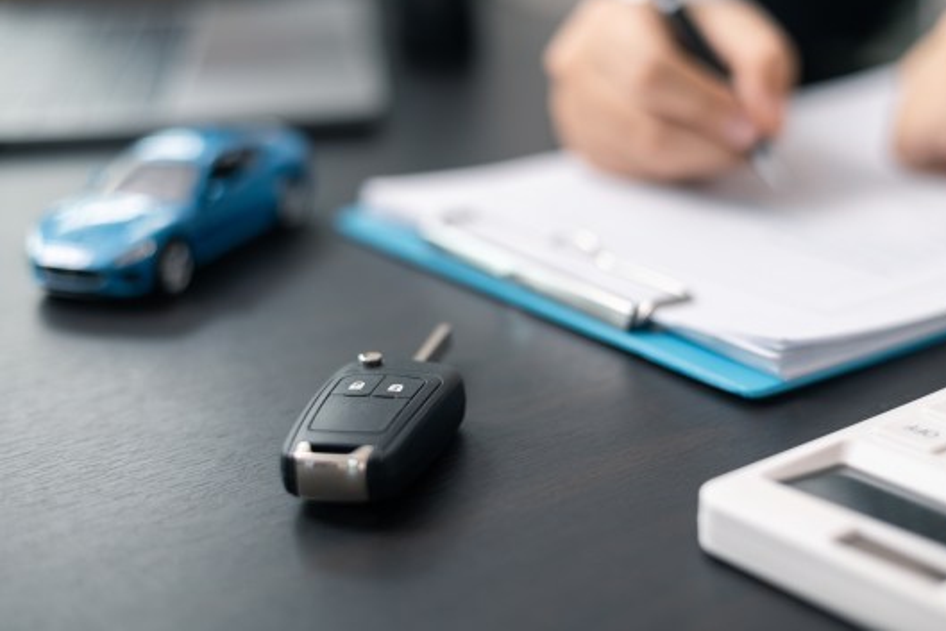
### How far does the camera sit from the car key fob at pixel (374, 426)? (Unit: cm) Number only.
54.9

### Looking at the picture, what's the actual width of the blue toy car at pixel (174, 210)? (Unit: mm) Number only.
53

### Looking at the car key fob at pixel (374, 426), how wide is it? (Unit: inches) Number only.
1.4

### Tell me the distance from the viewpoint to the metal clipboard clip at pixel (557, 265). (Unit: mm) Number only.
681

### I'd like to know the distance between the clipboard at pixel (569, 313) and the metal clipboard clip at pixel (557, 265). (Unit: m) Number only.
0.027

